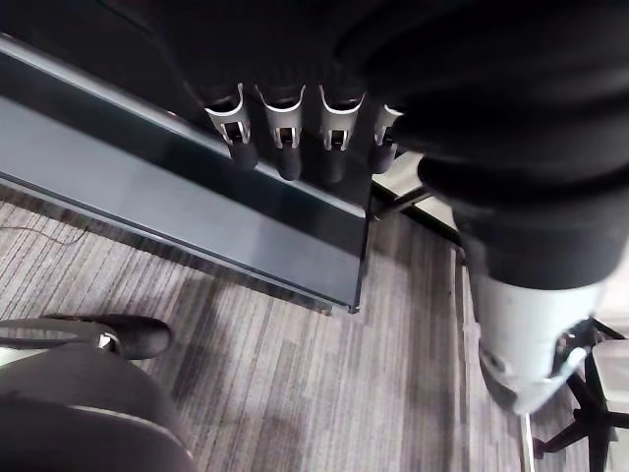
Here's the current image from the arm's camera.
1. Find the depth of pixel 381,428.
about 27.7 in
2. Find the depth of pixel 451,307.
about 37.6 in
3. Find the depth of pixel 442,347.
about 34.8 in
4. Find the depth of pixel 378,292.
about 32.3 in
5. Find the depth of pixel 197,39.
about 2.7 in
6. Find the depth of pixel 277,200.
about 22.5 in
